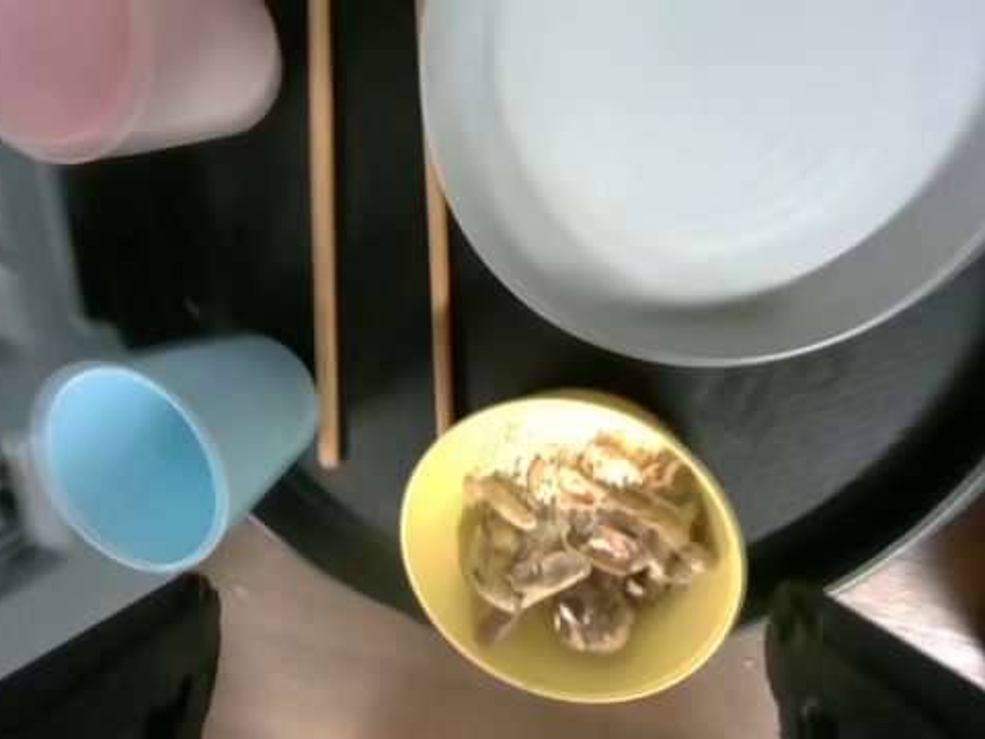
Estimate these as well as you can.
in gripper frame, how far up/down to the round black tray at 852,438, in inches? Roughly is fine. Down by 2 in.
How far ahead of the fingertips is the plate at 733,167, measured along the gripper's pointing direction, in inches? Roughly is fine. 6 in.
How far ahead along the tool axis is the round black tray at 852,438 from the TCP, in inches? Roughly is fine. 5 in.
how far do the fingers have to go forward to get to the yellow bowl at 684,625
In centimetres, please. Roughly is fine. 11 cm.
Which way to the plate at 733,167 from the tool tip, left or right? Right.
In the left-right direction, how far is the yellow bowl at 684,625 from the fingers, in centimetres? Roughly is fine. Right by 7 cm.
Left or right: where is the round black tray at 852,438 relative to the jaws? Right.
